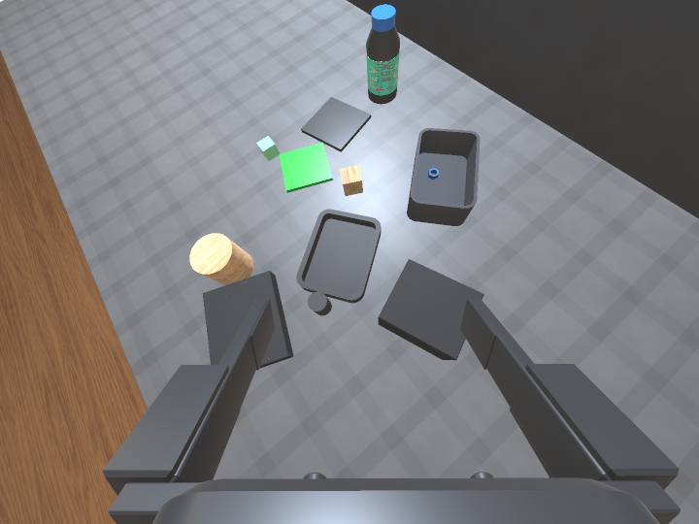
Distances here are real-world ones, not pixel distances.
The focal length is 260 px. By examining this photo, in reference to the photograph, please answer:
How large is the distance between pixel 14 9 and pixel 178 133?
72.9cm

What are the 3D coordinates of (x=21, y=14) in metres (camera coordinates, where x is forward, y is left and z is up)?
(0.649, 0.812, 0.615)

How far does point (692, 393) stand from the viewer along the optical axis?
0.251m

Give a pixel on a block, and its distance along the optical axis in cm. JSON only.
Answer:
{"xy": [351, 180], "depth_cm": 34.3}

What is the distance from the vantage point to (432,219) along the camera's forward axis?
33.1 cm

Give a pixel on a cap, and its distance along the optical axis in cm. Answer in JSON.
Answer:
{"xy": [319, 304], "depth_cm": 28.6}

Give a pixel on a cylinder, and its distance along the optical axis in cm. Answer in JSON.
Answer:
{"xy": [220, 259], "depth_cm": 29.3}

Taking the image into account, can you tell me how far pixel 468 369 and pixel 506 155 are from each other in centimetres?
28.9

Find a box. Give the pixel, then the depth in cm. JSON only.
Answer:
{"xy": [428, 311], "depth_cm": 24.5}

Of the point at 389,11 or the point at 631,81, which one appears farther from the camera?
the point at 631,81

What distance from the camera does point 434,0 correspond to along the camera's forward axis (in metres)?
0.628

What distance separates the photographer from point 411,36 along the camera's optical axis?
29.20 inches

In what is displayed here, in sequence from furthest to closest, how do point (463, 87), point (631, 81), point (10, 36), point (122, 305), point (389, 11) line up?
point (10, 36), point (631, 81), point (463, 87), point (122, 305), point (389, 11)

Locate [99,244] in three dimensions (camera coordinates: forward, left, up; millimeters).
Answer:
(385, 367, 26)

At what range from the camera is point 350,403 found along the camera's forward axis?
27.9 centimetres

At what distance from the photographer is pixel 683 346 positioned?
26.4 cm

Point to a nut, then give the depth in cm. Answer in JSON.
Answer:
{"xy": [433, 176], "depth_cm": 35.2}

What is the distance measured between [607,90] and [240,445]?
31.80 inches

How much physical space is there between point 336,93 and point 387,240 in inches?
11.12

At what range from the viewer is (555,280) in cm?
29.9

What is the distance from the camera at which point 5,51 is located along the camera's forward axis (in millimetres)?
596

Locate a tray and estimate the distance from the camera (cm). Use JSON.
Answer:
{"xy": [340, 255], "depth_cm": 33.5}

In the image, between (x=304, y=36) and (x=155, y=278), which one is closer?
(x=155, y=278)
